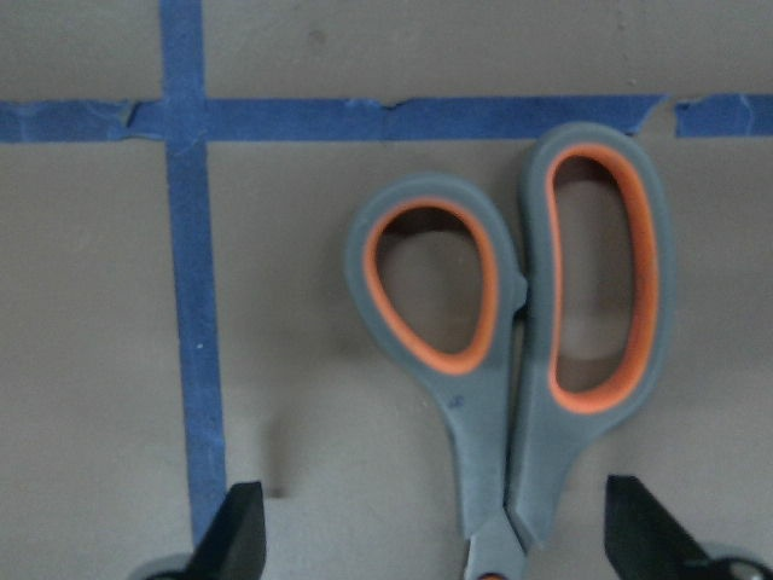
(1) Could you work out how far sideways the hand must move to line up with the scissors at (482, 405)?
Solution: 1.2 cm to the right
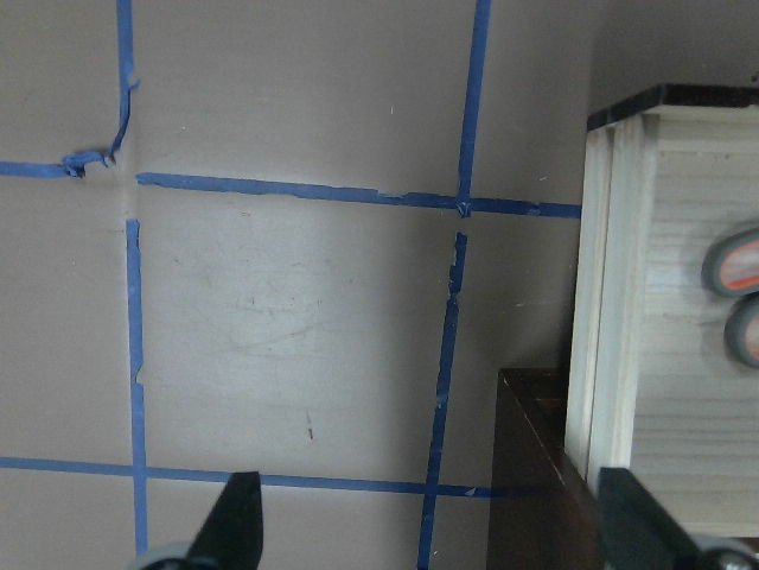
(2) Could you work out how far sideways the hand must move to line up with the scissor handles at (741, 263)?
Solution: 18.3 cm to the right
